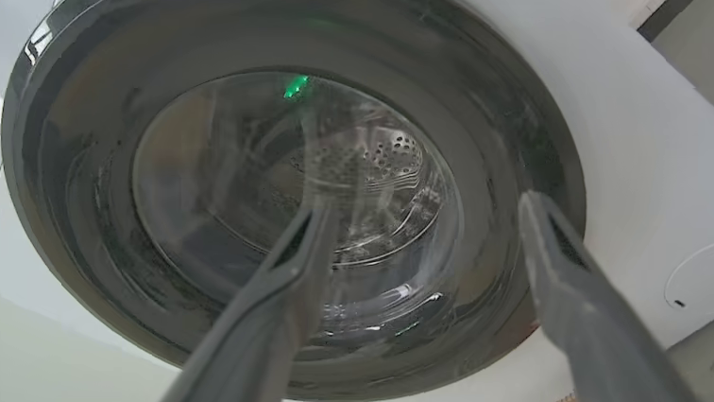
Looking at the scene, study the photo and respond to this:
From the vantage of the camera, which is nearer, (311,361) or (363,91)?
(363,91)

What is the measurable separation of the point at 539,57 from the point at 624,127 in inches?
4.15

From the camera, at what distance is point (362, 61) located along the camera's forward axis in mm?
333

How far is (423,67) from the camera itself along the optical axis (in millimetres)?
325

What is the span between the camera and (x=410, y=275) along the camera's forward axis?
0.51 m

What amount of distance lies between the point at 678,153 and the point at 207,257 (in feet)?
1.59

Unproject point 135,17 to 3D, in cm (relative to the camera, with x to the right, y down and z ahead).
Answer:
(-14.6, -12.2, 32.5)

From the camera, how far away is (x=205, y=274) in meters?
0.54

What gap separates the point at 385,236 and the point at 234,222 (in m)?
0.16

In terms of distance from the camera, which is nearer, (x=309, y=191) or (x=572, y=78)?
(x=572, y=78)

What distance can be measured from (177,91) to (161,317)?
0.27m

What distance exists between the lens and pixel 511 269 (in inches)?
16.72

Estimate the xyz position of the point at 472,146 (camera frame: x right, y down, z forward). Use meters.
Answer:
(0.092, -0.044, 0.366)

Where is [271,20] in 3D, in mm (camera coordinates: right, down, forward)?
(-57, -122, 320)

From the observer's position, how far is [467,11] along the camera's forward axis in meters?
0.29

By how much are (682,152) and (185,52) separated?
421mm

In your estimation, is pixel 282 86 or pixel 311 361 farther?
pixel 311 361

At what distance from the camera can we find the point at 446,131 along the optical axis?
1.200 feet

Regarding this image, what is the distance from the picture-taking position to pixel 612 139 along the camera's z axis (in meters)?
0.38

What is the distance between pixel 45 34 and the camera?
339 mm

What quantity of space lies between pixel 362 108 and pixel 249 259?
226 mm
